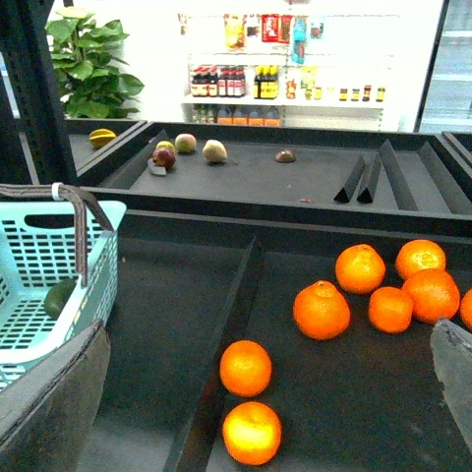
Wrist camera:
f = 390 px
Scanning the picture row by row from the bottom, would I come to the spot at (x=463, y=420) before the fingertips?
Yes.

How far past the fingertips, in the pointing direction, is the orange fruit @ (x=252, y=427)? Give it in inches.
8.9 in more.

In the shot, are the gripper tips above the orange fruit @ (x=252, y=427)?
Yes.

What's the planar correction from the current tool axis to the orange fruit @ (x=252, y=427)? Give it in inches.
Move 0.7 in to the right and 14.6 in down.

